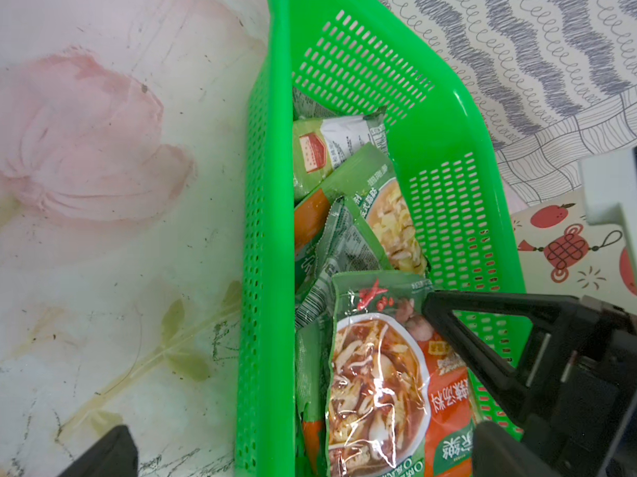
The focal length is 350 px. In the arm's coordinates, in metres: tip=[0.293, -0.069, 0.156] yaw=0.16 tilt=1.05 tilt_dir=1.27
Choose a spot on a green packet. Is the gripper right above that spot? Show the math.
Green packet: at (399, 397)
Going straight down, the gripper lands at: (156, 427)
Offset right in the image ≈ 0.112 m
Offset up in the image ≈ 0.014 m
Image right, in the arm's axes = (cos(yaw), sin(yaw)) = (cos(0.16), sin(0.16)) = (0.987, 0.159)
Image up, in the arm's axes = (-sin(yaw), cos(yaw)) = (-0.159, 0.987)
Move = offset right × image right + offset up × image up = 0.112 × (0.987, 0.159) + 0.014 × (-0.159, 0.987) = (0.108, 0.032) m
New position = tip + move = (0.293, -0.069) + (0.108, 0.032) = (0.401, -0.037) m
Distance to move = √(0.108² + 0.032²) = 0.113 m
Lined up (within 0.02 m)? 0.113 ≥ 0.02, so no
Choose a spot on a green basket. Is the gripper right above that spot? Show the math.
Green basket: at (347, 53)
Going straight down, the gripper lands at: (156, 427)
Offset right in the image ≈ 0.091 m
Offset up in the image ≈ 0.270 m
Image right, in the arm's axes = (cos(yaw), sin(yaw)) = (cos(0.16), sin(0.16)) = (0.987, 0.159)
Image up, in the arm's axes = (-sin(yaw), cos(yaw)) = (-0.159, 0.987)
Move = offset right × image right + offset up × image up = 0.091 × (0.987, 0.159) + 0.270 × (-0.159, 0.987) = (0.047, 0.281) m
New position = tip + move = (0.293, -0.069) + (0.047, 0.281) = (0.340, 0.212) m
Distance to move = √(0.047² + 0.281²) = 0.285 m
Lined up (within 0.02 m)? 0.285 ≥ 0.02, so no
